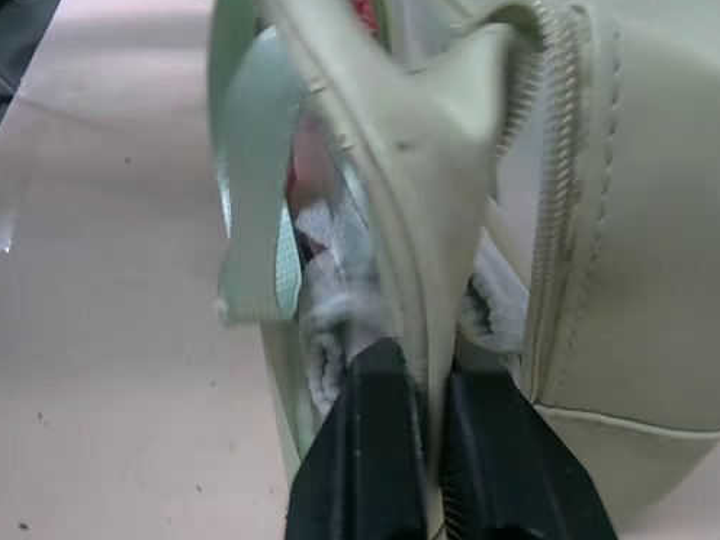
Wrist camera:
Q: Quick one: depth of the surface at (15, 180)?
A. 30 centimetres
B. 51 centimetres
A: A
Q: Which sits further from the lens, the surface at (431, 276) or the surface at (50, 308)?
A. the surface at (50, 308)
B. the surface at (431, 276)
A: A
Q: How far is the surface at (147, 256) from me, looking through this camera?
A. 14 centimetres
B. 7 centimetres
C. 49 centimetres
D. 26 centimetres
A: D
